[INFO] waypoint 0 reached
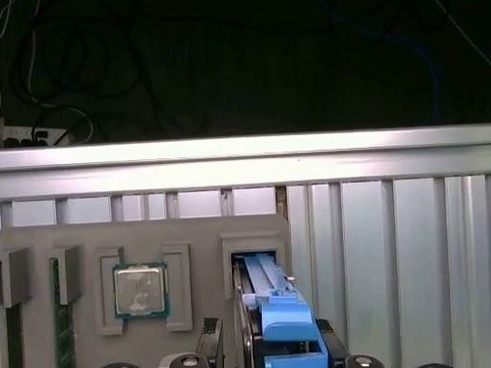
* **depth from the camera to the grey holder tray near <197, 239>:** 269mm
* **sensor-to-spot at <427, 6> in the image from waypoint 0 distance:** 1118mm
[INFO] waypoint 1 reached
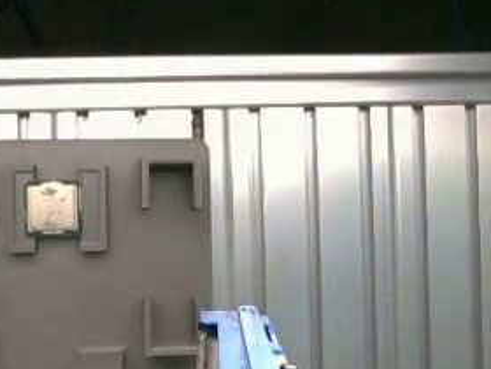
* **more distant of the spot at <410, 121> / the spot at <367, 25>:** The spot at <367, 25>
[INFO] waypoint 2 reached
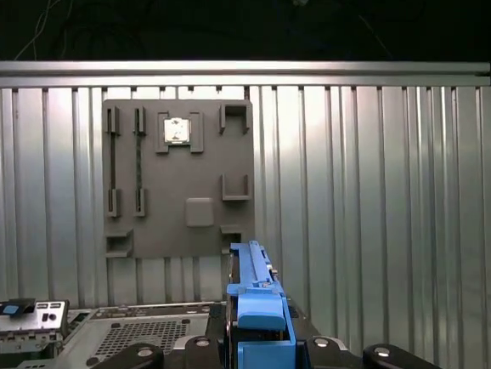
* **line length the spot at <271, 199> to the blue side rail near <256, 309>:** 367mm
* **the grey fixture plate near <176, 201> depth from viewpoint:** 461mm
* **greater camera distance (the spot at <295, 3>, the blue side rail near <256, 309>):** The spot at <295, 3>
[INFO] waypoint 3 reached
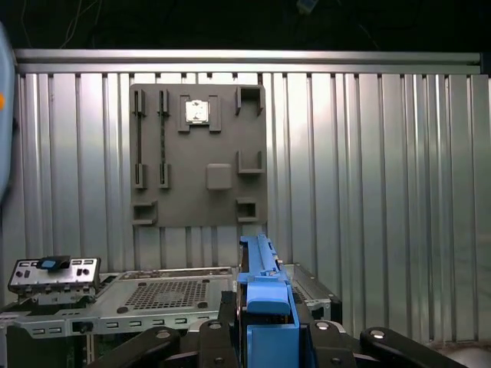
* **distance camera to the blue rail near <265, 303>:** 119mm
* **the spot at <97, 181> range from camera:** 461mm
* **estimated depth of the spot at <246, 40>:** 1319mm
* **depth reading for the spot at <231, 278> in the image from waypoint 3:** 410mm
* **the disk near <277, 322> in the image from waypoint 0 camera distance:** 123mm
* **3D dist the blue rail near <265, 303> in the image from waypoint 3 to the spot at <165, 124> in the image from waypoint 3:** 390mm
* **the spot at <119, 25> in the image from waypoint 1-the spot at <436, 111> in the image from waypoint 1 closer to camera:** The spot at <436, 111> in the image from waypoint 1
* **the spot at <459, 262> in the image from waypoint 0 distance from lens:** 285mm
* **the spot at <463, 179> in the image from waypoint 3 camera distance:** 513mm
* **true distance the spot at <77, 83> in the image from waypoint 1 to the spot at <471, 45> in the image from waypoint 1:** 1106mm
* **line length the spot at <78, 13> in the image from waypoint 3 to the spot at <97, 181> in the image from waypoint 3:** 1186mm
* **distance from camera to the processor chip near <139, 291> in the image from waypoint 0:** 256mm
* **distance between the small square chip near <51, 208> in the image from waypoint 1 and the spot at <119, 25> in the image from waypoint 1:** 922mm
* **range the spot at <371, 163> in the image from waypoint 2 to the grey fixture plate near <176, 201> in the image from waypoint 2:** 292mm
